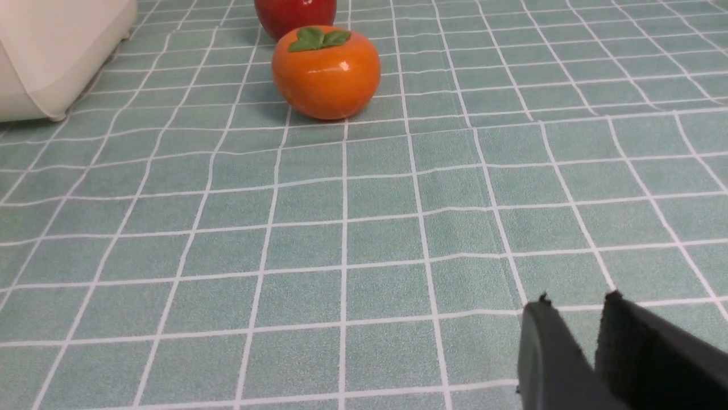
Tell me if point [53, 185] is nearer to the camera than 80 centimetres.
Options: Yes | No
Yes
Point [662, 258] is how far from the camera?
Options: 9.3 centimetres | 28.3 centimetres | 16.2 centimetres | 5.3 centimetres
28.3 centimetres
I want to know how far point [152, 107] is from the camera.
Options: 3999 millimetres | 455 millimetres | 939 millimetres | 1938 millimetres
455 millimetres
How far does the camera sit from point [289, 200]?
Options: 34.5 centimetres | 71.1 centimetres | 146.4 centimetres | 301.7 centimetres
34.5 centimetres
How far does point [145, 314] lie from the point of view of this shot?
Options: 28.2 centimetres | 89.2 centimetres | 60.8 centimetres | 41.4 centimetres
28.2 centimetres
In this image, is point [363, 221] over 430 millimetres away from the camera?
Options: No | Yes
No
